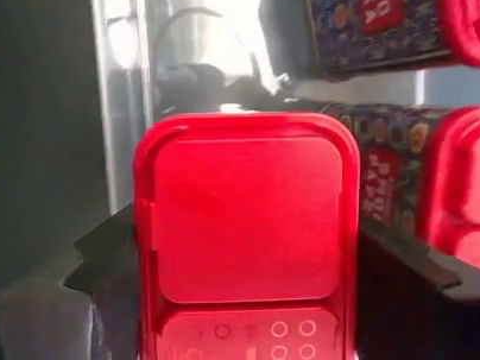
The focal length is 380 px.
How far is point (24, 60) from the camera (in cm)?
15.5
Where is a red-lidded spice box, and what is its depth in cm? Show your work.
Location: (241, 234)
Opposite edges: (137, 235), (357, 235)
Apparent size = 357 - 137 = 220 px
Real size ≈ 4.6 cm
Distance from the camera = focal length × real size / apparent size = 380 × 4.6 / 220 = 7.9 cm
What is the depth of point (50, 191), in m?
0.162
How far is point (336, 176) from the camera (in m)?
0.078
